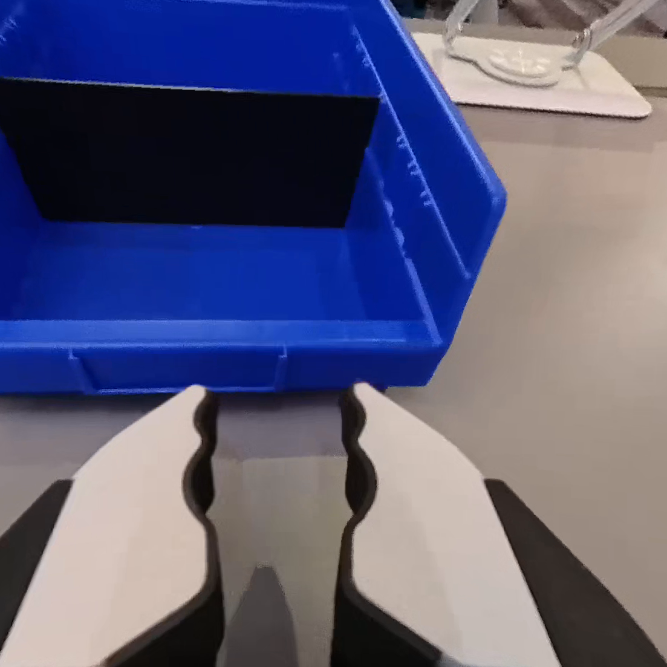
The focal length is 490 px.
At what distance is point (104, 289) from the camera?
25.6 centimetres

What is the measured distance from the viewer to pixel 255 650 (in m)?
0.14

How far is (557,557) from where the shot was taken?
0.246ft

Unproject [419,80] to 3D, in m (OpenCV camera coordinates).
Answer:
(0.033, -0.102, 0.239)

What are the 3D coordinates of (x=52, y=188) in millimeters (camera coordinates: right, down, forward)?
(-159, -77, 279)

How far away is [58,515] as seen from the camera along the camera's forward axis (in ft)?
0.24

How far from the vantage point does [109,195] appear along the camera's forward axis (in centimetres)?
28.7

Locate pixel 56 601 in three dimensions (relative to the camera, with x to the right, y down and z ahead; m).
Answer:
(-0.040, 0.038, 0.059)

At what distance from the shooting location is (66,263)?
266 millimetres

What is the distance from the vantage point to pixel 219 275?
278mm

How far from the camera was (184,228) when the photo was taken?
30.5 centimetres

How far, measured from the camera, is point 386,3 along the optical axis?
0.30 meters
